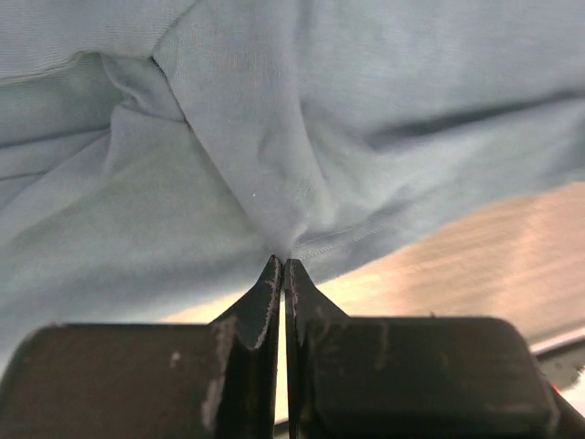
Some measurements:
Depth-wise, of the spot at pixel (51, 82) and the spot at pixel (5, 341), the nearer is the spot at pixel (51, 82).
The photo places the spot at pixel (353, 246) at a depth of 0.188 meters.
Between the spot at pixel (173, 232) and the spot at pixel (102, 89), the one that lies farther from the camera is the spot at pixel (173, 232).
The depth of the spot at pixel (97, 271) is 0.152 meters.
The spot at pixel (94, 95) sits 0.124 meters from the camera.
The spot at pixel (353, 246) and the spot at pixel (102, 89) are 0.131 meters apart.
